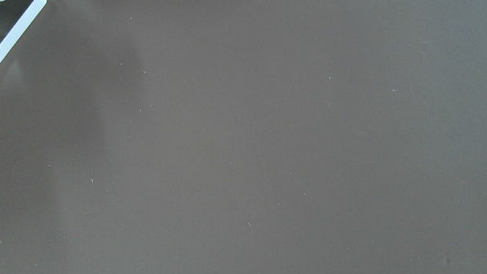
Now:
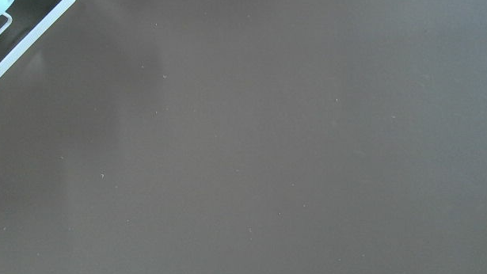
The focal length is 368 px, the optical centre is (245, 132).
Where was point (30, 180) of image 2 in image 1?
[20, 192]
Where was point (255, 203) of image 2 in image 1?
[252, 195]
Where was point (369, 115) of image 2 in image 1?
[366, 90]
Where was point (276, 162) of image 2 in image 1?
[270, 151]
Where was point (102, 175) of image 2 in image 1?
[91, 180]
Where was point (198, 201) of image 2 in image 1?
[192, 199]
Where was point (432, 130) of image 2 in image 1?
[438, 100]
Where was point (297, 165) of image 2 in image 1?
[293, 151]
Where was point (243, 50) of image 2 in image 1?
[224, 35]
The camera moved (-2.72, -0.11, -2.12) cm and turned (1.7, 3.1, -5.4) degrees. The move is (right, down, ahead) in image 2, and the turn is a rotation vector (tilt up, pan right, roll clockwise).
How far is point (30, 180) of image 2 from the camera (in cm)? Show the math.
Match in image 1: (20, 192)
Lens distortion: small
With the camera's turn undone = (20, 192) rotated by (-1.7, -3.1, 5.4) degrees = (-15, 182)
Shift in x = -15 - 30 = -45 px
Pixels from centre = -15 - 245 = -260 px
Depth = (focal length * move right - pixels from centre * move ahead) / shift = (368 * (-2.72) - (-260) * (-2.12)) / (-45) = (-1000.96 - 551.2) / (-45) = -1552.16 / (-45) = 34.5 cm
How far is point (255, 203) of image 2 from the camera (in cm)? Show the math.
Match in image 1: (252, 195)
Lens distortion: small
With the camera's turn undone = (252, 195) rotated by (-1.7, -3.1, 5.4) degrees = (226, 206)
Shift in x = 226 - 255 = -29 px
Pixels from centre = 226 - 245 = -19 px
Depth = (focal length * move right - pixels from centre * move ahead) / shift = (368 * (-2.72) - (-19) * (-2.12)) / (-29) = (-1000.96 - 40.28) / (-29) = -1041.24 / (-29) = 35.9 cm
